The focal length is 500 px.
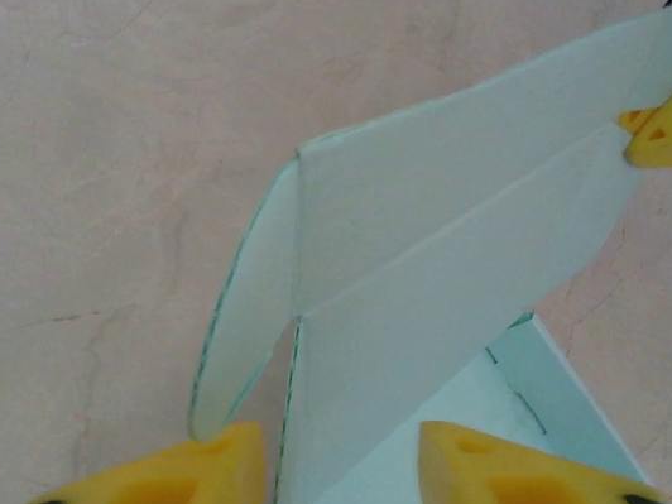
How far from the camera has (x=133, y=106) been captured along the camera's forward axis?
0.803 feet

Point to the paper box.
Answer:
(444, 246)

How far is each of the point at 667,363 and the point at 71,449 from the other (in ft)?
1.13

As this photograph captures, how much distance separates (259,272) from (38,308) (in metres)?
0.16

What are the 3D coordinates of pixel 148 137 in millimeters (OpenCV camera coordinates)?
(-91, -56, 242)

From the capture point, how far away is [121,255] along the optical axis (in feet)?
0.72

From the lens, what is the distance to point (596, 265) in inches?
12.79

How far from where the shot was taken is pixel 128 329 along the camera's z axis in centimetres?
20.9

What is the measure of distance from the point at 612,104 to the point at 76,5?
9.92 inches

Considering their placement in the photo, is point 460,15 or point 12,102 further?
point 460,15

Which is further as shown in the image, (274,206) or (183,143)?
(183,143)

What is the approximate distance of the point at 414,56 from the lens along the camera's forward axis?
33.0cm

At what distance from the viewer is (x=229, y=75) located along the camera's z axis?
0.890ft

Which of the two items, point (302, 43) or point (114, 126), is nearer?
point (114, 126)

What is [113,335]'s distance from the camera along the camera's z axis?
0.21 m

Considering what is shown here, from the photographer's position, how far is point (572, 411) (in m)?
0.25

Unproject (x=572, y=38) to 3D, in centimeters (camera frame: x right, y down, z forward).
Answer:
(19.4, -17.5, 40.5)

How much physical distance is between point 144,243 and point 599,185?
19.4 cm
